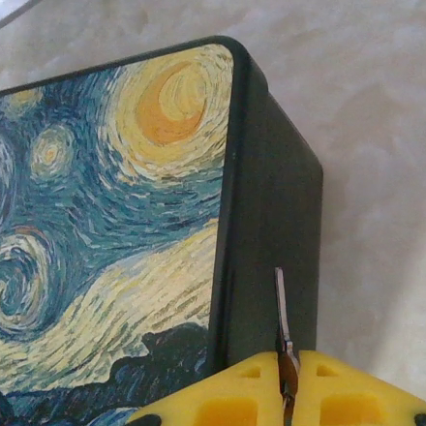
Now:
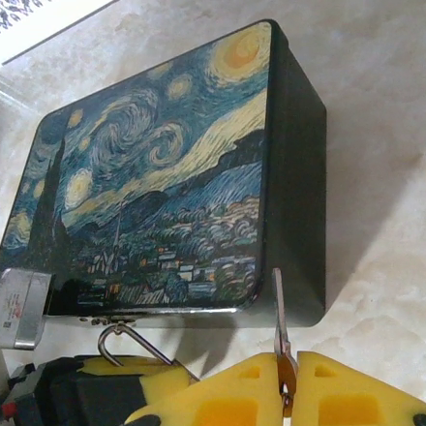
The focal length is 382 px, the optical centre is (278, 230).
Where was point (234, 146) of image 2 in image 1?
moved
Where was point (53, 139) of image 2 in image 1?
out of view
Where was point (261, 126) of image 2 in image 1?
moved
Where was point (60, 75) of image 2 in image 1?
out of view
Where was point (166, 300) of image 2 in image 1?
out of view
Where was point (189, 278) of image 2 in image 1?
out of view
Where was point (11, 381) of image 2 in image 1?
out of view
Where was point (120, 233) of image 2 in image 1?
out of view
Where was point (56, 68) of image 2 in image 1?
out of view
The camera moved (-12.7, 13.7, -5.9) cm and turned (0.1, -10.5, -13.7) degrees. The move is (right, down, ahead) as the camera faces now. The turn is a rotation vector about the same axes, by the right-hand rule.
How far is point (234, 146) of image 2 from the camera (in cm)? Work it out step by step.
In image 1: it moved, so can't triangulate
Depth by eye ≈ 20.7 cm
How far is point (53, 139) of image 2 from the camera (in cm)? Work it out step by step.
In image 1: out of view, so can't triangulate
Depth by eye ≈ 31.2 cm
